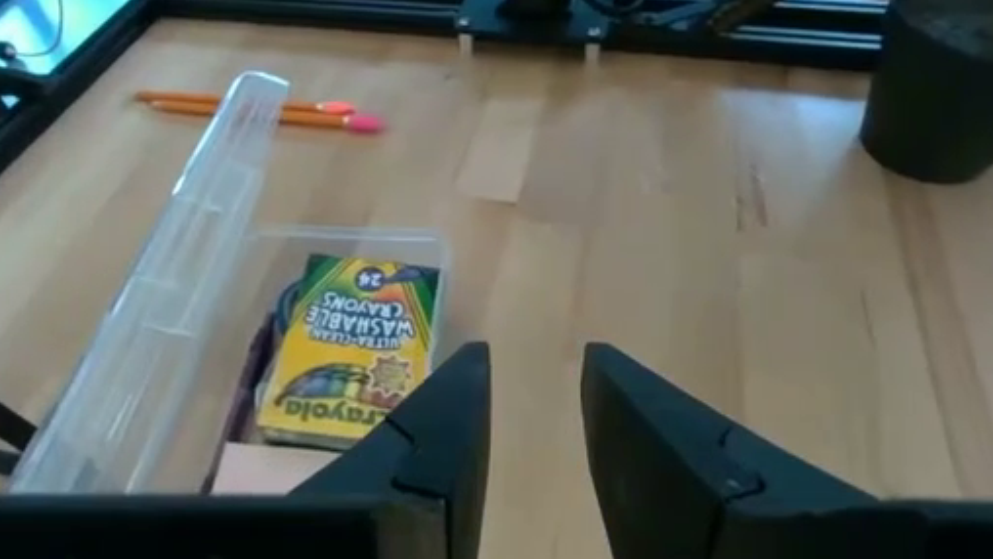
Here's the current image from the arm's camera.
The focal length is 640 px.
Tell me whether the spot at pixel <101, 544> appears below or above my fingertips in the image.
below
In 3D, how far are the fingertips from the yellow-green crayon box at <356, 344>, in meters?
0.207 meters
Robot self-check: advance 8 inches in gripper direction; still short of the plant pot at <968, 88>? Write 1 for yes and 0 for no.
1
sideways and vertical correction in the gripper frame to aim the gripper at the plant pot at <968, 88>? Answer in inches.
right: 10.4 inches, up: 1.3 inches
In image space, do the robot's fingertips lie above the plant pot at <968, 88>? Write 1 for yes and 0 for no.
0
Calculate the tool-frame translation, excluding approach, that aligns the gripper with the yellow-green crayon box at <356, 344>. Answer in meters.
left: 0.068 meters, down: 0.082 meters
